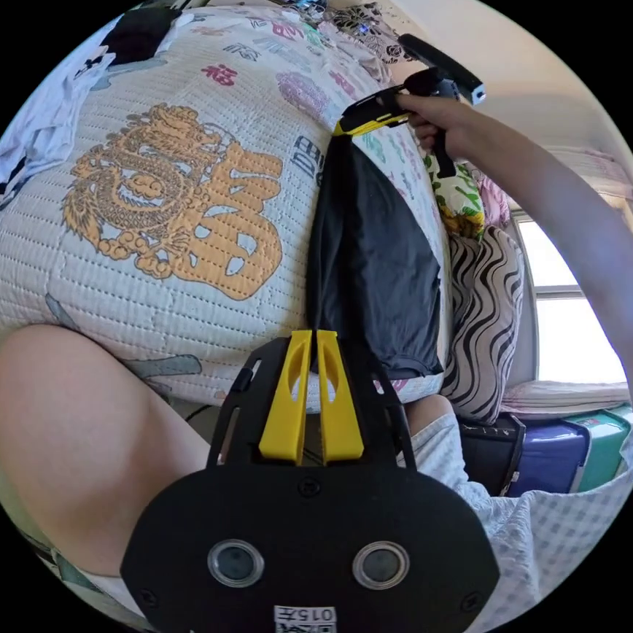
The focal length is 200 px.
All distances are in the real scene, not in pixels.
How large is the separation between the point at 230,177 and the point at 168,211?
0.255 ft

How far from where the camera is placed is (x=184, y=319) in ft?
0.430

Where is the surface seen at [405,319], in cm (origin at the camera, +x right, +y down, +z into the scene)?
(18.9, 0.4, 41.0)

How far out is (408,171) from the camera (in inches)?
23.66

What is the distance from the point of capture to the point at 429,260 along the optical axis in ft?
1.781

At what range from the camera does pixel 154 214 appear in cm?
11.5

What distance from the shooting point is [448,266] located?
1.054m

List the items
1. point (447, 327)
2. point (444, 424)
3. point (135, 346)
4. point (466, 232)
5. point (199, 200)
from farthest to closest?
point (466, 232) → point (447, 327) → point (444, 424) → point (199, 200) → point (135, 346)

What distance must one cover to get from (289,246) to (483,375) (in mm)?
997

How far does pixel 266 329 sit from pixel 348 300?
0.125m

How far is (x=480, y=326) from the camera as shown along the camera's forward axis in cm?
79.2

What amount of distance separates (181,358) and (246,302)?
0.231 ft

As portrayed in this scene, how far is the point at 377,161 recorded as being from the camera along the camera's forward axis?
40.7cm

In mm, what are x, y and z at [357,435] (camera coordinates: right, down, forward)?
(15, 41, 63)

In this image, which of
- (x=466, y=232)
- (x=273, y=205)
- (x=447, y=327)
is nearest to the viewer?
(x=273, y=205)

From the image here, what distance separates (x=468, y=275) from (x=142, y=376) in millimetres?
1507

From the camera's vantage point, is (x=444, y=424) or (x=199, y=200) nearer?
(x=199, y=200)

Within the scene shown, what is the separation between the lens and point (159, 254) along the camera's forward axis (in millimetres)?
117

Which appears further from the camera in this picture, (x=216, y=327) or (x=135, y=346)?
(x=216, y=327)

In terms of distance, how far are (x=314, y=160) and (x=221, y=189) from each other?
0.161m

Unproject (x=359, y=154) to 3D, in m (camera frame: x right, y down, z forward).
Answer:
(0.069, -0.263, 0.270)

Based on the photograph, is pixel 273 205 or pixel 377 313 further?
pixel 377 313

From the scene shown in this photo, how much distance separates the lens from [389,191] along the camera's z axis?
352mm
